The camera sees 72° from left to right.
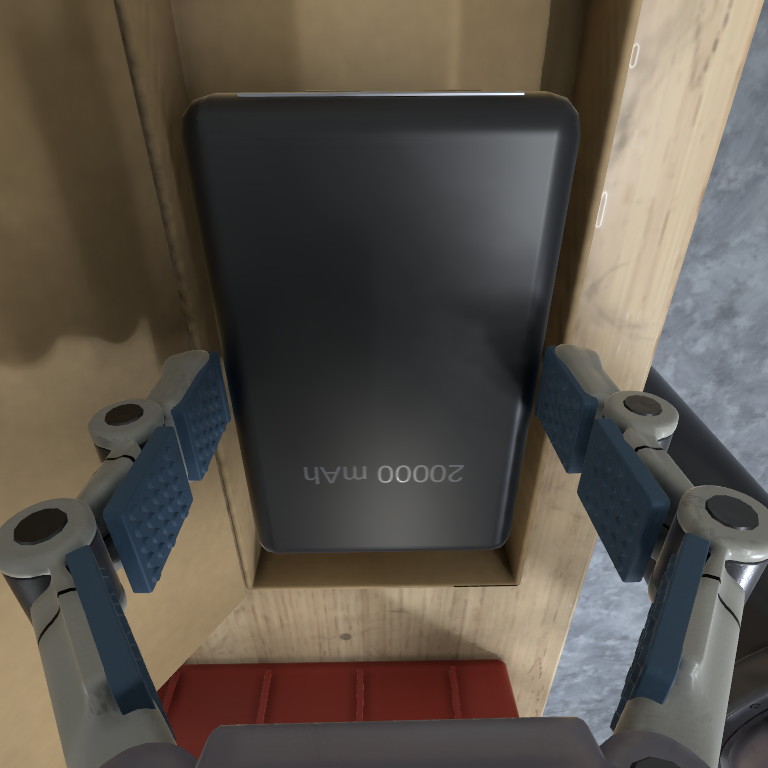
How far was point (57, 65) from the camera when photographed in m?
0.12

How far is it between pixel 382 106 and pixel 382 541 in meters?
0.13

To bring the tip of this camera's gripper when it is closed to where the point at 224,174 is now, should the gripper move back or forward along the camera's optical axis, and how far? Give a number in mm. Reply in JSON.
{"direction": "back", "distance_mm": 28}

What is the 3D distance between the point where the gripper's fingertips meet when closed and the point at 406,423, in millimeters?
12

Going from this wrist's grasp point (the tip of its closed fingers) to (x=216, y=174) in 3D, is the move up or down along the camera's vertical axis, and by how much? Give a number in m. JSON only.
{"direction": "up", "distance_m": 0.049}

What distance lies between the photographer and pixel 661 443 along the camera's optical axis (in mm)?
111

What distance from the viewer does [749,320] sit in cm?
115.9

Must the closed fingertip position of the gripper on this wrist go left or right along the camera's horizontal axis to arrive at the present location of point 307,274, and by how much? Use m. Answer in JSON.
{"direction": "left", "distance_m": 0.018}

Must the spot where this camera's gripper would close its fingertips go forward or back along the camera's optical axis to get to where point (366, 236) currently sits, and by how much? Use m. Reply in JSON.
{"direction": "back", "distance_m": 0.020}

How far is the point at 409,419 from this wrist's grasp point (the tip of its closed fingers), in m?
0.01

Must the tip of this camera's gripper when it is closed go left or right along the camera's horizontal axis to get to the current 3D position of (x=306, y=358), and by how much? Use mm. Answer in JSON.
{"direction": "left", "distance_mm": 20}

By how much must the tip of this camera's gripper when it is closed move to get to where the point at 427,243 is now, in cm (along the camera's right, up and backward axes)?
(1.0, 3.6, 1.9)

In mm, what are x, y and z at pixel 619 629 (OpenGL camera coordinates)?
(794, -828, -1762)

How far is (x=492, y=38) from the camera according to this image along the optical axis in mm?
161

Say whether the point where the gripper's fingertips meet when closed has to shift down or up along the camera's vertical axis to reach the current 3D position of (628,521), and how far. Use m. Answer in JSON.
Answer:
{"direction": "down", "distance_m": 0.022}

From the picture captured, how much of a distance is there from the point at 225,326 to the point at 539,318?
79mm

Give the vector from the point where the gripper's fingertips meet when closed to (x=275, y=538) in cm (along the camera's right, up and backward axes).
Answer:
(-3.5, -4.7, -3.2)

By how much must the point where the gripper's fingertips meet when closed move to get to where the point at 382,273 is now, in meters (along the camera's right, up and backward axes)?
(0.000, 0.030, 0.016)

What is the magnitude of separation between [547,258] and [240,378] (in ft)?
0.27

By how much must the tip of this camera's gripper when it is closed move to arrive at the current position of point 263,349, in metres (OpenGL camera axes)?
(-0.031, 0.013, 0.005)
